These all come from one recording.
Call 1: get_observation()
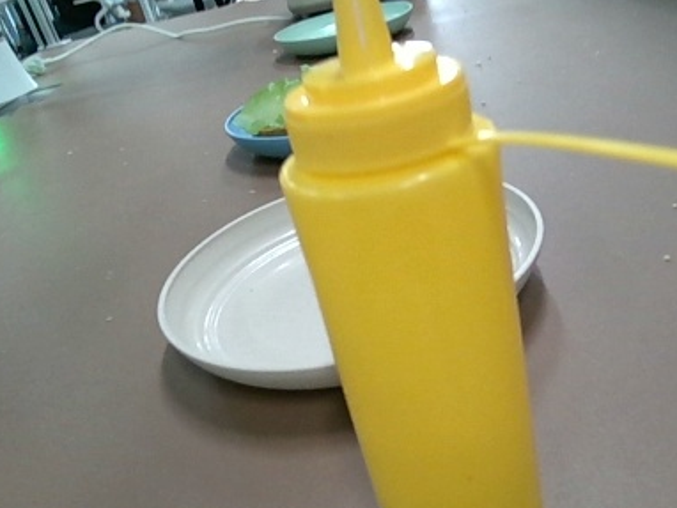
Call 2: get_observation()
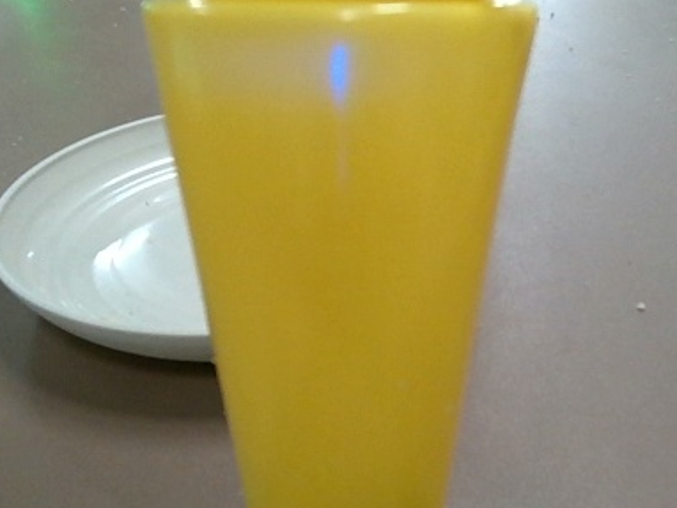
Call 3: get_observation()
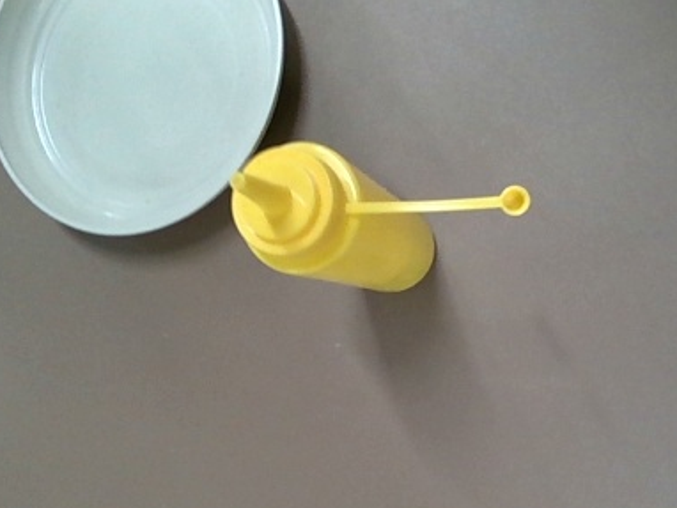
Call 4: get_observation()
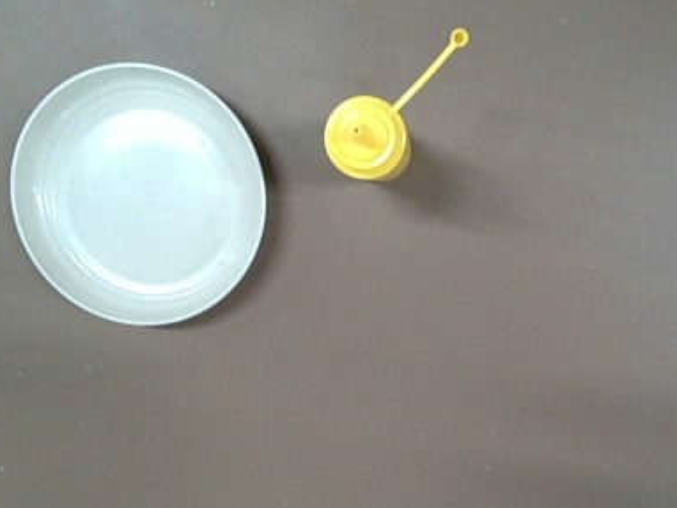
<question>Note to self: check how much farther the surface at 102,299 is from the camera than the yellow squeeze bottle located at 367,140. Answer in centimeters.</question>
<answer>17.1</answer>
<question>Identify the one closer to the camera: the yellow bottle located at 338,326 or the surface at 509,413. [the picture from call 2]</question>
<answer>yellow bottle located at 338,326</answer>
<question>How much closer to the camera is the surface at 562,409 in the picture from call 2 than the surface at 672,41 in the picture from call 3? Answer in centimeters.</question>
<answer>13.8</answer>
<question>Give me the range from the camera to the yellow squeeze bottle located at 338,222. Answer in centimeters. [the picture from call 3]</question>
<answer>24.1</answer>
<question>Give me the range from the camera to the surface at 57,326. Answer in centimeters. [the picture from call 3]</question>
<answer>44.6</answer>
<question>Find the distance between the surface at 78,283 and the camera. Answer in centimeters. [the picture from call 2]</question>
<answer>26.0</answer>
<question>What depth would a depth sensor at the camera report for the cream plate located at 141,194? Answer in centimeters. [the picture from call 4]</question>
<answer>56.5</answer>
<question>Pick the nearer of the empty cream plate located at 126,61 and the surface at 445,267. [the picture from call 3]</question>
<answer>surface at 445,267</answer>
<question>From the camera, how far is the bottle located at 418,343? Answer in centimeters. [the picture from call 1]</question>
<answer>14.2</answer>
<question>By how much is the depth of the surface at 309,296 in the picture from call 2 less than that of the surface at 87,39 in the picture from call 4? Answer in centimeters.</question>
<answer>50.4</answer>
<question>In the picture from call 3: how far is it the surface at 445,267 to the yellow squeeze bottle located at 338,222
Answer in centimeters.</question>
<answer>14.0</answer>
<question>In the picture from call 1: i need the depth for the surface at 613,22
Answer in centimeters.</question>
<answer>75.7</answer>
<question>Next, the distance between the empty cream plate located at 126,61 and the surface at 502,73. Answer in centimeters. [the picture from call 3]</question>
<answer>22.9</answer>
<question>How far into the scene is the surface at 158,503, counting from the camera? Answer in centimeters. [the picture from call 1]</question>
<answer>26.1</answer>
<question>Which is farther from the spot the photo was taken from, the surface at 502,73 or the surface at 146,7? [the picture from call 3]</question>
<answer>surface at 146,7</answer>
